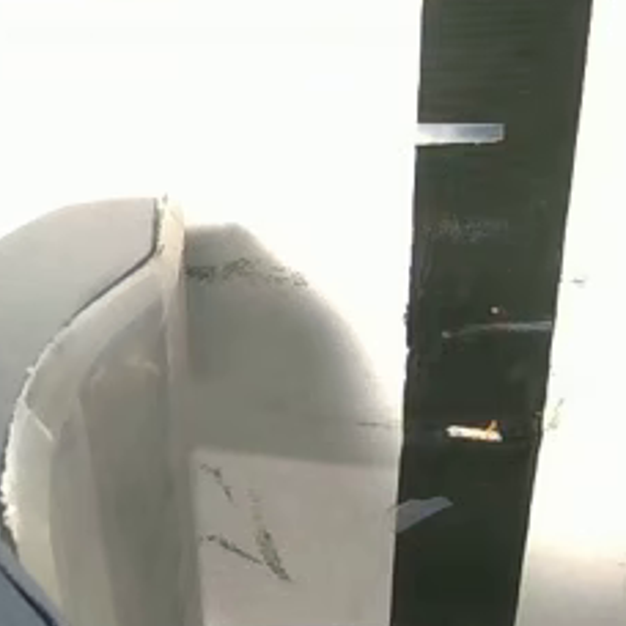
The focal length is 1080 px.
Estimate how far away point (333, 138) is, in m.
0.15
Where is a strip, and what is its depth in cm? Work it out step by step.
Location: (503, 204)
Opposite edges: (413, 233), (560, 250)
Size in the image = √((560 − 413)² + (250 − 233)²) = 148 px
True size ≈ 2.0 cm
Distance from the camera = focal length × true size ÷ size in the image = 1080 × 2.0 ÷ 148 = 14.6 cm
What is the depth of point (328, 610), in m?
0.19
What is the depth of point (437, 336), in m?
0.16
